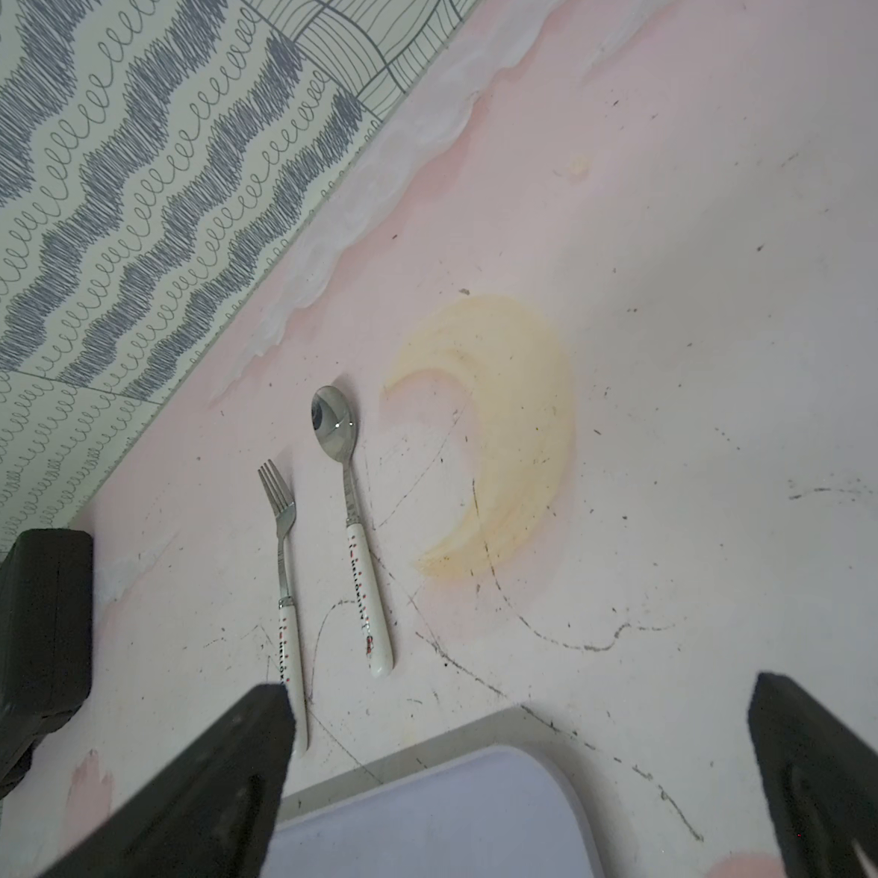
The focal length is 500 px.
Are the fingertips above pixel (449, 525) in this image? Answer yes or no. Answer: no
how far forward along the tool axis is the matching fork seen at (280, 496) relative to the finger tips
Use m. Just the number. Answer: 0.247
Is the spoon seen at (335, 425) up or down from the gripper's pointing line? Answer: down
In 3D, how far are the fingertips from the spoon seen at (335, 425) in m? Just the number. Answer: 0.269
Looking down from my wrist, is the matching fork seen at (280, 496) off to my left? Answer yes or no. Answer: yes
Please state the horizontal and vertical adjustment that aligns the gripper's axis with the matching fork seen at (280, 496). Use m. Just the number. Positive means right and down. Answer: (-0.178, 0.126)
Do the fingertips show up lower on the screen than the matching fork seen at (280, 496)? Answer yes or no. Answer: yes
